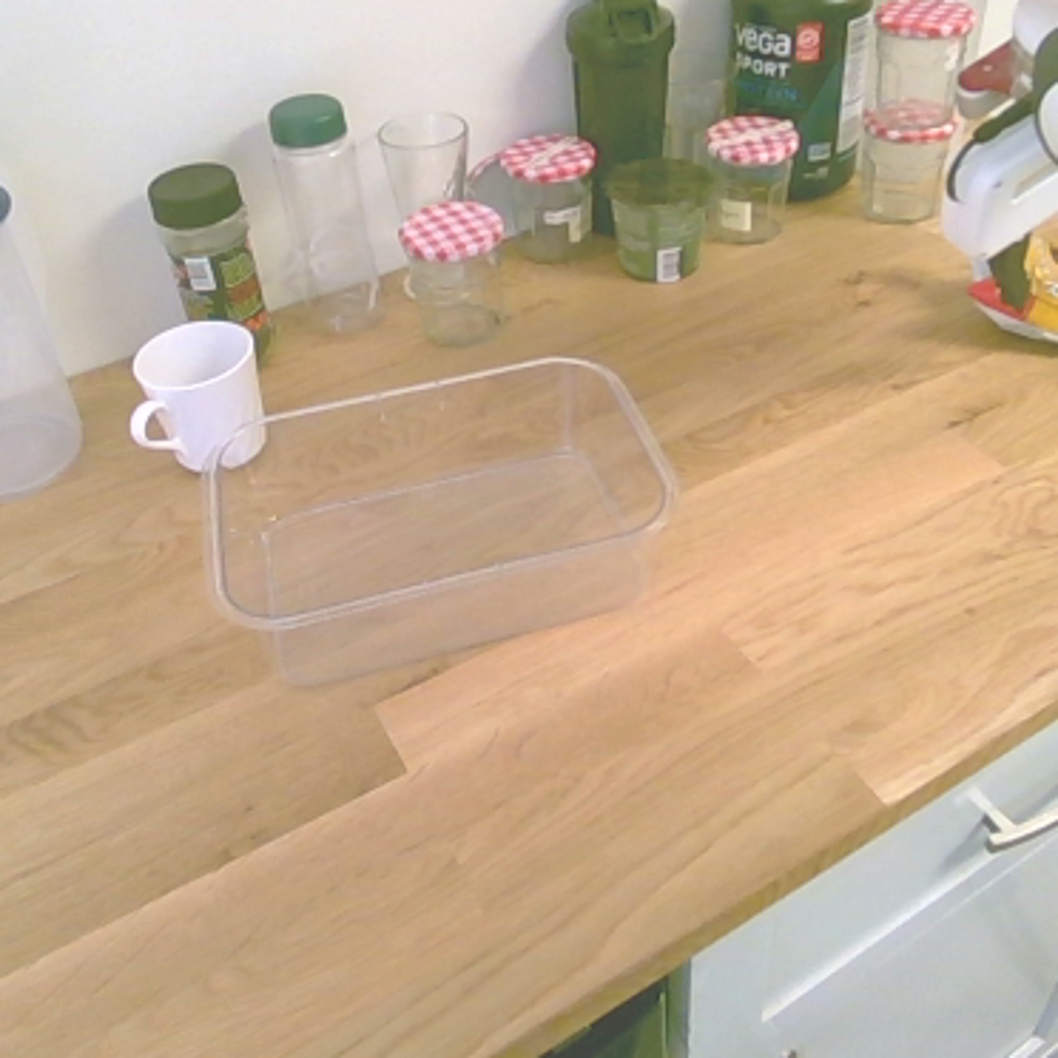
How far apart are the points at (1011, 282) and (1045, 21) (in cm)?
20.7
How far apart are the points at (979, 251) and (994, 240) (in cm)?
1.1
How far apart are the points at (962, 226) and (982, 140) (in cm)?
6.0
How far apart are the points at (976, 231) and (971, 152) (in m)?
0.05
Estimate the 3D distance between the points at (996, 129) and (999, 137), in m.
0.01
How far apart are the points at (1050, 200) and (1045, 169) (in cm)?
2.8
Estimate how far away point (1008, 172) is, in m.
0.66
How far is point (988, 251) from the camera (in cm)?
69.9
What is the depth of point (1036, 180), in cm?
68.0
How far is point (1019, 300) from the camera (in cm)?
77.7
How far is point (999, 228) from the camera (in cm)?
68.9
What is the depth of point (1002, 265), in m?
0.76
